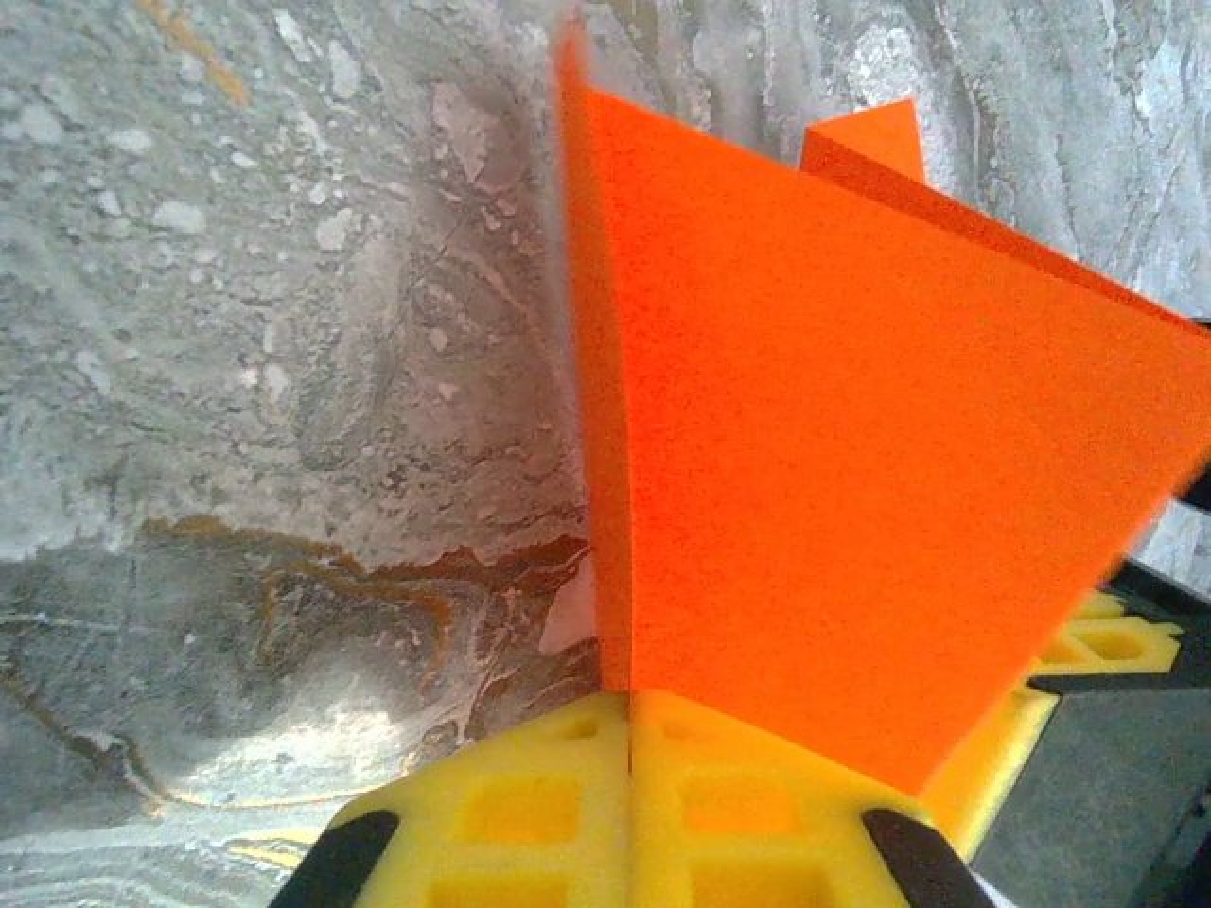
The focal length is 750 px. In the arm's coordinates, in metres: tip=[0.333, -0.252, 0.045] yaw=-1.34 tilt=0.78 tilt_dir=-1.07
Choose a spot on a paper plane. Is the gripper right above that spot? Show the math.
Paper plane: at (814, 419)
Spot straight below the gripper: (493, 649)
Offset right in the image ≈ 0.018 m
Offset up in the image ≈ 0.040 m
Image right, in the arm's axes = (cos(yaw), sin(yaw)) = (cos(-1.34), sin(-1.34)) = (0.229, -0.973)
Image up, in the arm's axes = (-sin(yaw), cos(yaw)) = (0.973, 0.229)
Move = offset right · image right + offset up · image up = 0.018 · (0.229, -0.973) + 0.040 · (0.973, 0.229) = (0.043, -0.008) m
Target = tip + move = (0.333, -0.252) + (0.043, -0.008) = (0.376, -0.260) m
Distance to move = √(0.043² + (-0.008)²) = 0.044 m
Lined up (within 0.02 m)? 0.044 ≥ 0.02, so no
